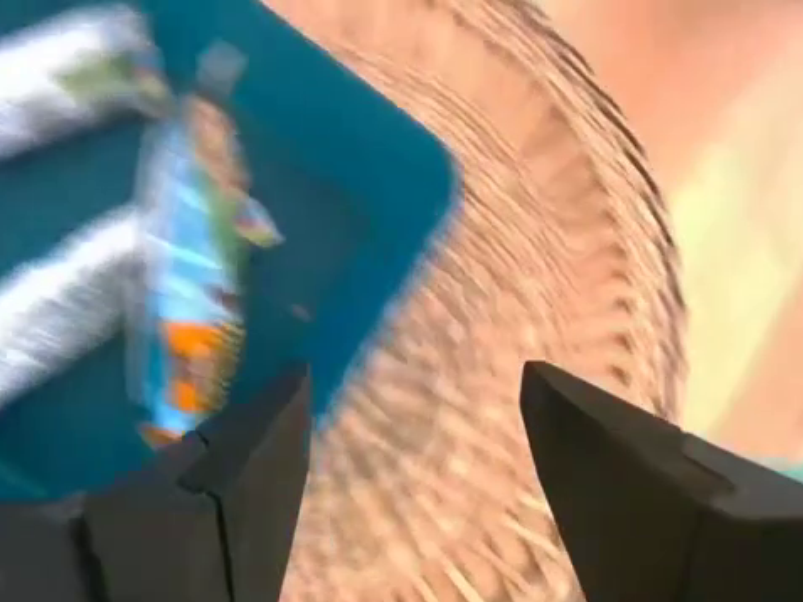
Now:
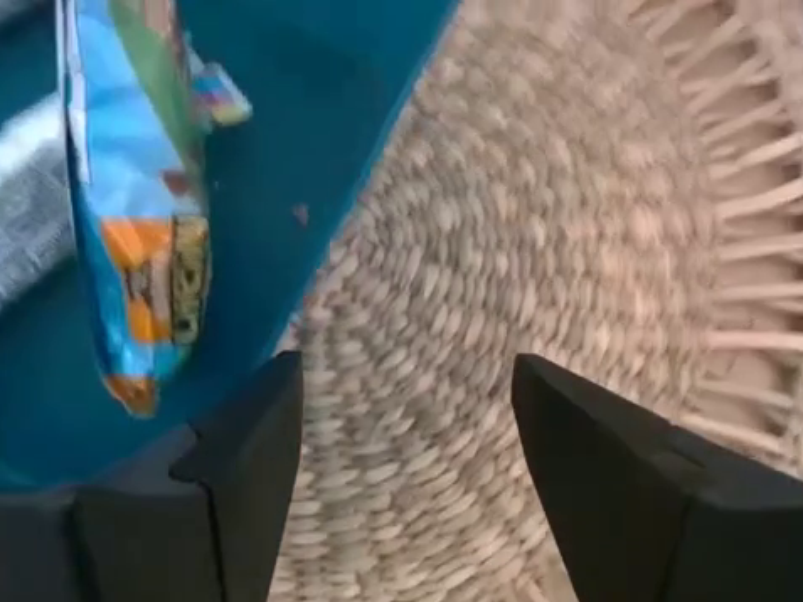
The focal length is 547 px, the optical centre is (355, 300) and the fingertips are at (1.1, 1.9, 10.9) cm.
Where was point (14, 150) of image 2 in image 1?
[92, 250]
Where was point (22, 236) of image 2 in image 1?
[88, 313]
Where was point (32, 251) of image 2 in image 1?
[94, 325]
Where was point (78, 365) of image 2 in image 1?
[118, 416]
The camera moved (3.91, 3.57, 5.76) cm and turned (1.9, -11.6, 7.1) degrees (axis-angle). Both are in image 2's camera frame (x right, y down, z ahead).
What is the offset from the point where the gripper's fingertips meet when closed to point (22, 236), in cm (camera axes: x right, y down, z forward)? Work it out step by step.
Same point in image 1: (88, 313)
Lens distortion: small
Without the rotation = (88, 313) rotated by (-1.9, 11.6, -7.1) degrees = (218, 354)
Shift in x = 218 − 22 = 196 px
Pixels from centre = 218 − 355 = -137 px
Depth = (focal length × move right − pixels from centre × move ahead) / shift = (547 × 3.91 − (-137) × 5.76) / 196 = (2138.77 − (-789.12)) / 196 = 2927.89 / 196 = 14.9 cm
Right of the camera = (x − centre x) × depth / focal length = (22 − 355) × 14.9 / 547 = -9.1 cm
Down from the camera = (y − centre y) × depth / focal length = (236 − 300) × 14.9 / 547 = -1.7 cm
From the fingertips = (right, down, depth) − fingertips = (-9.1, -1.7, 14.9) − (1.1, 1.9, 10.9) = (-10.2, -3.6, 4.0) cm
Between the fingers? no
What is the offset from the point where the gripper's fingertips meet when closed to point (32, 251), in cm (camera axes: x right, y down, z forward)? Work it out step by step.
Same point in image 1: (94, 325)
Lens distortion: small
Without the rotation = (94, 325) rotated by (-1.9, 11.6, -7.1) degrees = (224, 364)
Shift in x = 224 − 32 = 192 px
Pixels from centre = 224 − 355 = -131 px
Depth = (focal length × move right − pixels from centre × move ahead) / shift = (547 × 3.91 − (-131) × 5.76) / 192 = (2138.77 − (-754.56)) / 192 = 2893.33 / 192 = 15.1 cm
Right of the camera = (x − centre x) × depth / focal length = (32 − 355) × 15.1 / 547 = -8.9 cm
Down from the camera = (y − centre y) × depth / focal length = (251 − 300) × 15.1 / 547 = -1.4 cm
From the fingertips = (right, down, depth) − fingertips = (-8.9, -1.4, 15.1) − (1.1, 1.9, 10.9) = (-10.0, -3.3, 4.2) cm
Between the fingers? no
